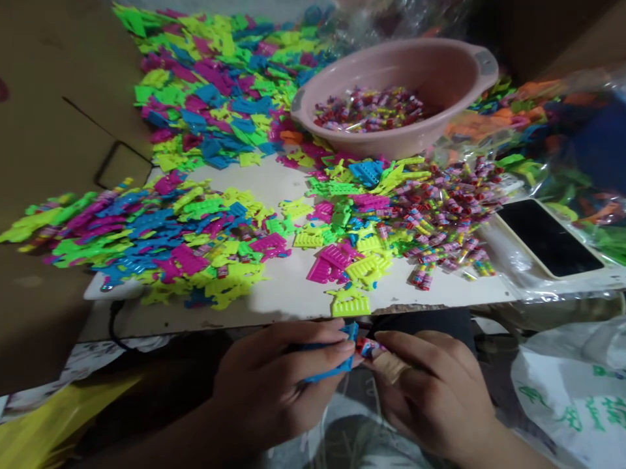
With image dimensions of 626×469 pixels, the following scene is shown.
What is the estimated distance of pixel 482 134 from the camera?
405 mm

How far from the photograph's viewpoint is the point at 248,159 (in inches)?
20.49

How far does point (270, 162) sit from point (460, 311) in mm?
574

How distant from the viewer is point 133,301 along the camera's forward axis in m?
0.371

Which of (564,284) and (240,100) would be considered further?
(240,100)

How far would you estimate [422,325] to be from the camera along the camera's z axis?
35.4 cm

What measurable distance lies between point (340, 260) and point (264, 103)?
1.882ft

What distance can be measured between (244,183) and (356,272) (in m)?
0.361

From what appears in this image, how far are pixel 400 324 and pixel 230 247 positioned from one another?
0.361 m

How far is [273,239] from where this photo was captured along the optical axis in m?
0.372

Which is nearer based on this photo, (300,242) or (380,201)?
(380,201)

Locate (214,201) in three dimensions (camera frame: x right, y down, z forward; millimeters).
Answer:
(-157, -72, 359)

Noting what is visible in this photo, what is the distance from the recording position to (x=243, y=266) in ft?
1.169

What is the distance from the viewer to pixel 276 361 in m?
0.117

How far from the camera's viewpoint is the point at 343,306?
0.984 ft

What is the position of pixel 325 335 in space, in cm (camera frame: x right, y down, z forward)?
(0.9, 9.0, 13.6)

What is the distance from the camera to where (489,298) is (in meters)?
0.273

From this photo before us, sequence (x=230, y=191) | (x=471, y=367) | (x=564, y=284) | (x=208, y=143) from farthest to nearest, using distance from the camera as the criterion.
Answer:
1. (x=208, y=143)
2. (x=230, y=191)
3. (x=564, y=284)
4. (x=471, y=367)

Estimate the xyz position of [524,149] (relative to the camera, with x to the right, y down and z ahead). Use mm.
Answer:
(404, -218, 341)

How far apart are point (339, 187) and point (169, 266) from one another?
0.305 m

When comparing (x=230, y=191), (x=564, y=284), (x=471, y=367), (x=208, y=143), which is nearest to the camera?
(x=471, y=367)

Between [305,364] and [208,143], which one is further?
[208,143]

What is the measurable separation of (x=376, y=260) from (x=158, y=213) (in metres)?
0.339
